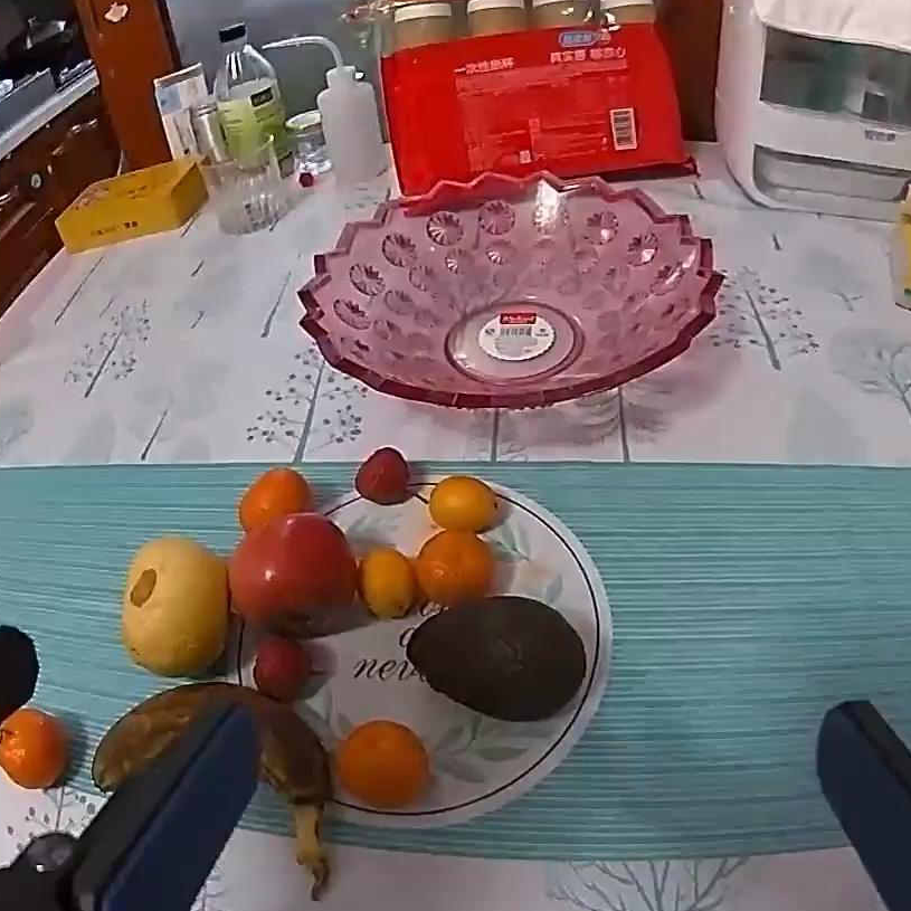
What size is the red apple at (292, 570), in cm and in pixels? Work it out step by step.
True size ≈ 5.8 cm
Endpoints: (292, 514), (292, 633)
Size in pixels = 633 - 514 = 119 px
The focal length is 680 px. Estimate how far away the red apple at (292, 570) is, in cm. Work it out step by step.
Depth = focal length × true size / size in pixels = 680 × 5.8 / 119 = 33.1 cm
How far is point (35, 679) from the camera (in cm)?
12.4
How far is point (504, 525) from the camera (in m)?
0.384
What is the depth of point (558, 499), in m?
0.394
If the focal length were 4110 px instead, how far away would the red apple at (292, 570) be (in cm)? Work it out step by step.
Depth = focal length × true size / size in pixels = 4110 × 5.8 / 119 = 200.3 cm
